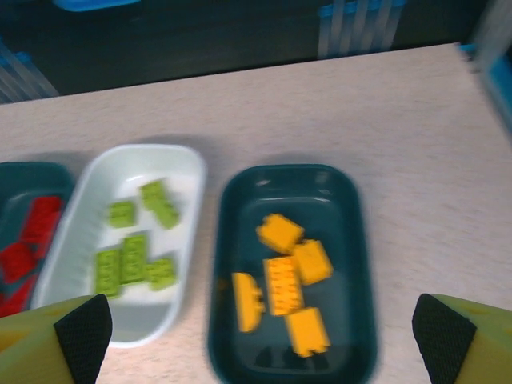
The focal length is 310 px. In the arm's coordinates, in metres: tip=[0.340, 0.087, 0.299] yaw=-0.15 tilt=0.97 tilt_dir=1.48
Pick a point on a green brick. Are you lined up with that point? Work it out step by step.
Green brick: pixel (154, 192)
Spot straight below the gripper: (287, 353)
Error right in the image ~ -0.174 m
Error up in the image ~ 0.203 m
Image right, in the arm's axes = (cos(yaw), sin(yaw)) = (cos(-0.15), sin(-0.15)) = (0.989, -0.149)
Image up, in the arm's axes = (-sin(yaw), cos(yaw)) = (0.149, 0.989)
Move = error right * image right + error up * image up = -0.174 * (0.989, -0.149) + 0.203 * (0.149, 0.989) = (-0.142, 0.227) m
Goal = tip + move = (0.340, 0.087) + (-0.142, 0.227) = (0.198, 0.314) m
Length of the move = sqrt((-0.142)**2 + 0.227**2) = 0.268 m
Lined up (within 0.02 m)? 0.268 >= 0.02, so no
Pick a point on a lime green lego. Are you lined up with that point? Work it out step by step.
Lime green lego: pixel (107, 259)
Spot straight below the gripper: (287, 353)
Error right in the image ~ -0.227 m
Error up in the image ~ 0.112 m
Image right, in the arm's axes = (cos(yaw), sin(yaw)) = (cos(-0.15), sin(-0.15)) = (0.989, -0.149)
Image up, in the arm's axes = (-sin(yaw), cos(yaw)) = (0.149, 0.989)
Move = error right * image right + error up * image up = -0.227 * (0.989, -0.149) + 0.112 * (0.149, 0.989) = (-0.208, 0.145) m
Goal = tip + move = (0.340, 0.087) + (-0.208, 0.145) = (0.132, 0.232) m
Length of the move = sqrt((-0.208)**2 + 0.145**2) = 0.254 m
Lined up (within 0.02 m)? 0.254 >= 0.02, so no
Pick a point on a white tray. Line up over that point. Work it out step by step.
White tray: pixel (145, 312)
Spot straight below the gripper: (287, 353)
Error right in the image ~ -0.171 m
Error up in the image ~ 0.047 m
Image right, in the arm's axes = (cos(yaw), sin(yaw)) = (cos(-0.15), sin(-0.15)) = (0.989, -0.149)
Image up, in the arm's axes = (-sin(yaw), cos(yaw)) = (0.149, 0.989)
Move = error right * image right + error up * image up = -0.171 * (0.989, -0.149) + 0.047 * (0.149, 0.989) = (-0.162, 0.072) m
Goal = tip + move = (0.340, 0.087) + (-0.162, 0.072) = (0.178, 0.159) m
Length of the move = sqrt((-0.162)**2 + 0.072**2) = 0.177 m
Lined up to begin with (within 0.02 m)? 0.177 >= 0.02, so no
